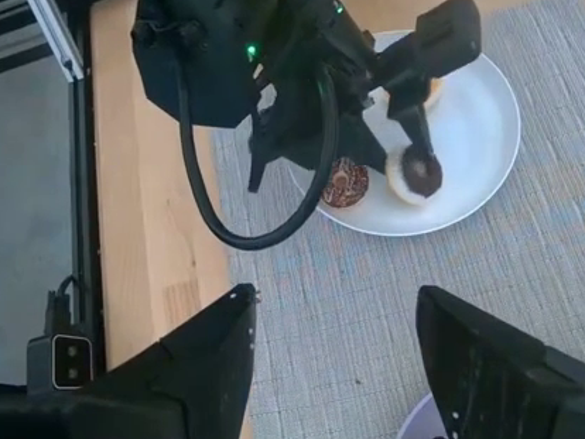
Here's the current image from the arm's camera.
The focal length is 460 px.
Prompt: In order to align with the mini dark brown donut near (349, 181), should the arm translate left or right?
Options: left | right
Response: right

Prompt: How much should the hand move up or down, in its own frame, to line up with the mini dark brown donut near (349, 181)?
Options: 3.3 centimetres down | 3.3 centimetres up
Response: 3.3 centimetres down

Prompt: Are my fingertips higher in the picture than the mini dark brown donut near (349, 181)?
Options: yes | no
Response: no

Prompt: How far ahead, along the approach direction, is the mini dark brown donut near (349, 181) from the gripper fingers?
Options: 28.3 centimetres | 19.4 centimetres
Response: 28.3 centimetres

